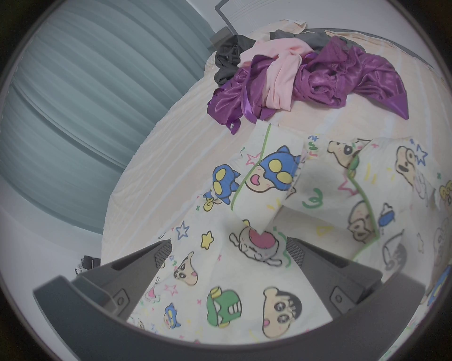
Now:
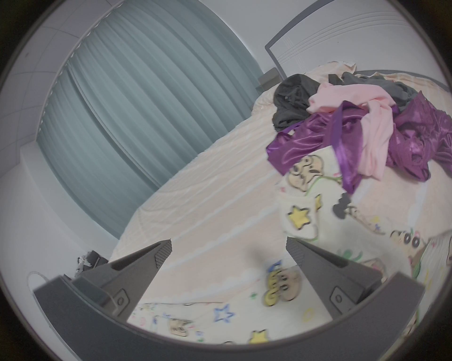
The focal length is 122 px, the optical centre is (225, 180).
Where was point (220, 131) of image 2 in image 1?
[175, 97]
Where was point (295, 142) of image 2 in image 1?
[224, 94]
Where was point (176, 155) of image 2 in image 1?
[135, 131]
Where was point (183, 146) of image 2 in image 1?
[139, 120]
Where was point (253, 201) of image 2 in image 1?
[197, 146]
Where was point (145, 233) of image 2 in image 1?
[123, 209]
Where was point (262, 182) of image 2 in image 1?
[204, 131]
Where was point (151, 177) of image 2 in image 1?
[113, 159]
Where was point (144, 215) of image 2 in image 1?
[118, 196]
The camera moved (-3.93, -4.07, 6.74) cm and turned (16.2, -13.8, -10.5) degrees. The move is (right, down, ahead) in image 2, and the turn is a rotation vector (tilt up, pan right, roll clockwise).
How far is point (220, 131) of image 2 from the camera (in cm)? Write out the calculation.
Match in image 1: (175, 97)
Lens distortion: too large to triangulate
Depth by eye: about 120.6 cm
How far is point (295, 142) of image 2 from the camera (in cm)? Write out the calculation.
Match in image 1: (224, 94)
Lens distortion: too large to triangulate
Depth by eye: about 19.0 cm
